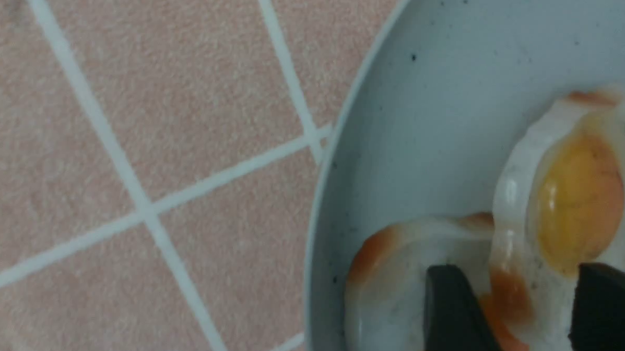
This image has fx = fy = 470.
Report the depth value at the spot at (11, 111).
Approximately 9.1 centimeters.
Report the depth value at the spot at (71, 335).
Approximately 10.2 centimeters.
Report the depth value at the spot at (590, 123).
Approximately 12.8 centimeters.
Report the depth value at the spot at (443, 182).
Approximately 12.2 centimeters.
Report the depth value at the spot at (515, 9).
Approximately 12.0 centimeters.
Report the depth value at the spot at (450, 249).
Approximately 12.0 centimeters.
